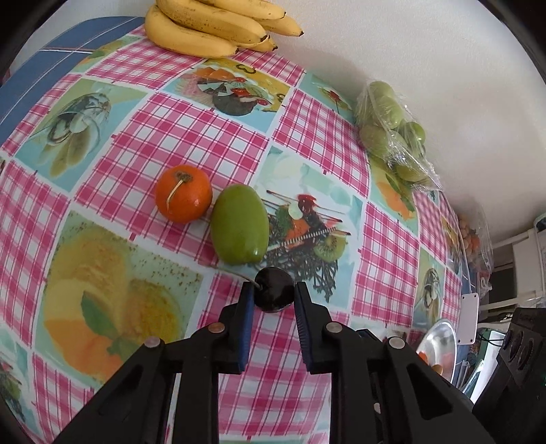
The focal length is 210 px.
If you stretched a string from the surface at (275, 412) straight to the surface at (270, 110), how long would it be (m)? 0.282 m.
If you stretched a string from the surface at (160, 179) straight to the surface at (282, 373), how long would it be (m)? 0.161 m.
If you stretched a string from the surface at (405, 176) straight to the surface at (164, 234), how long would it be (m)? 0.324 m.
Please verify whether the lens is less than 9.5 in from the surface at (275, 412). Yes.
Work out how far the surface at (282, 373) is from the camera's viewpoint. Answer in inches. 5.3 in.
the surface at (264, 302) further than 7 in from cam No.
